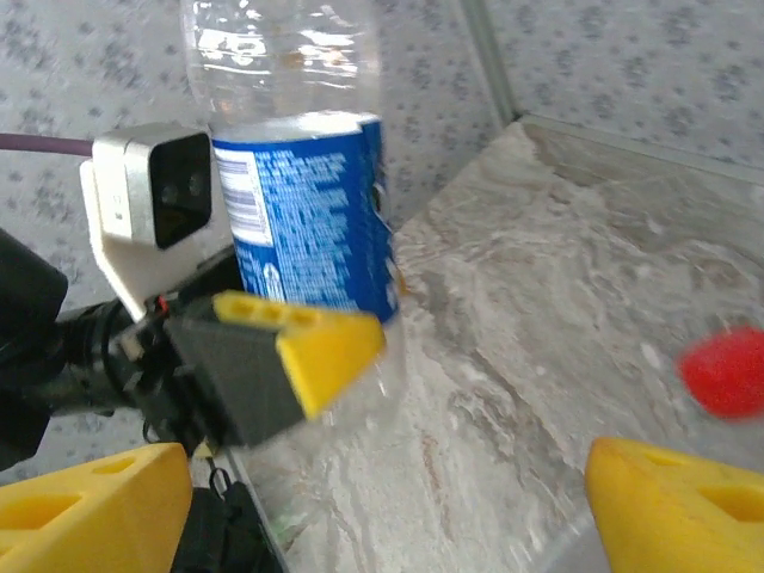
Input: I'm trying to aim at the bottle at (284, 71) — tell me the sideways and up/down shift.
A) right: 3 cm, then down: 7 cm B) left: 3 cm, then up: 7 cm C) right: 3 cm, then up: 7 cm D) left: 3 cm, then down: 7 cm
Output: B
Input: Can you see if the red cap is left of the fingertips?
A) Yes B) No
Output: B
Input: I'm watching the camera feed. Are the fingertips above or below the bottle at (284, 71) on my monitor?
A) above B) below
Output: B
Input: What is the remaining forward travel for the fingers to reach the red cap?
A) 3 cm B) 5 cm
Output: B
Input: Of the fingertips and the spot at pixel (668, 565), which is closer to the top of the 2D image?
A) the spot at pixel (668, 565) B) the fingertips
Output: B
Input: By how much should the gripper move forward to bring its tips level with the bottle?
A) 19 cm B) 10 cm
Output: B
